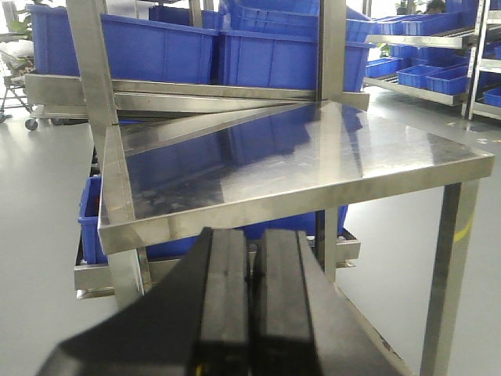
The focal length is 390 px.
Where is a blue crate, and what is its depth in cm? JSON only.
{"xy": [449, 81], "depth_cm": 361.3}
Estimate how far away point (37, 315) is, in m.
1.355
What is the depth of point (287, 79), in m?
1.112
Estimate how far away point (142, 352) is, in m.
0.061
